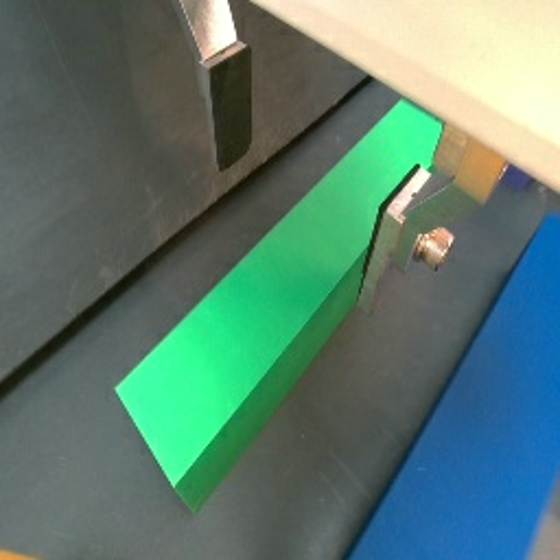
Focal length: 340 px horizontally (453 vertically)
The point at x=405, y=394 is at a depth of 16.2 centimeters.
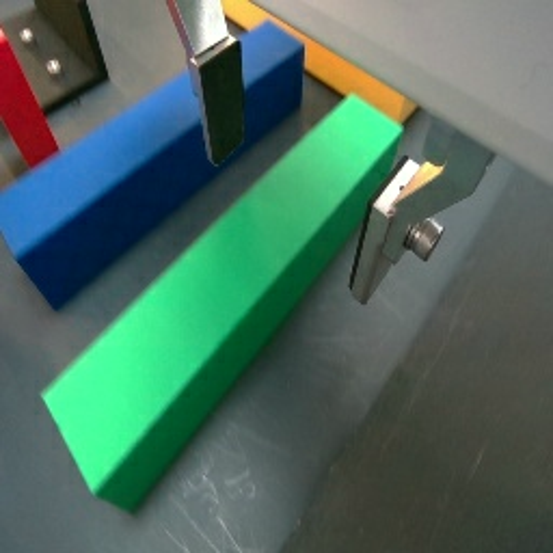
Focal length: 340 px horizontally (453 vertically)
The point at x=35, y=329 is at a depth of 17.7 centimeters.
